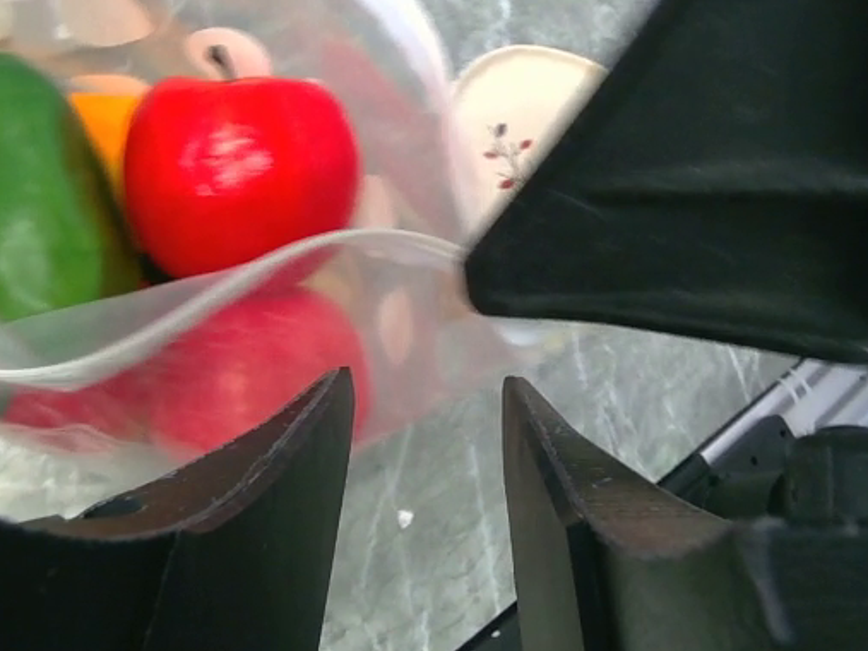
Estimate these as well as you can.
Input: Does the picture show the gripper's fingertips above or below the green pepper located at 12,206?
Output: below
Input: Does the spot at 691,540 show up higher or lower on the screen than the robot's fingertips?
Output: lower
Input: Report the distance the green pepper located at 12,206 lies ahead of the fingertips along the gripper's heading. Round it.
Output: 4 centimetres
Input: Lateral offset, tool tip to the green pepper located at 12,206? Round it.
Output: left: 11 centimetres
